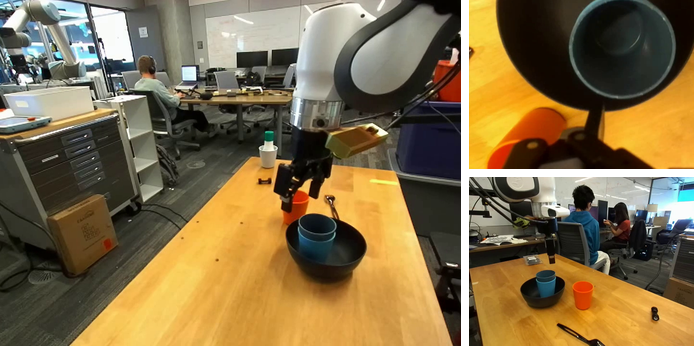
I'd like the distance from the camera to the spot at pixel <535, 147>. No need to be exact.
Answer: The spot at pixel <535, 147> sits about 110 mm away.
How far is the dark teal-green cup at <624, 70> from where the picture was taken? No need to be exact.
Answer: I'd estimate 253 mm.
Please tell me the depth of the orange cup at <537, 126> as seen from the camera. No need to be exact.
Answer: Estimated at 288 mm.
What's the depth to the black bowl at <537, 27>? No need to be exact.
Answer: The depth is 270 mm.
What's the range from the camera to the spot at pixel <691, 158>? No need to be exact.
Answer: Roughly 349 mm.
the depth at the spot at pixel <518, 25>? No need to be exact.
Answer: Estimated at 247 mm.
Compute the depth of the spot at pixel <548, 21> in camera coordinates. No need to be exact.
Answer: 278 mm.
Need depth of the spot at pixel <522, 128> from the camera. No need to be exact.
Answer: The depth is 286 mm.
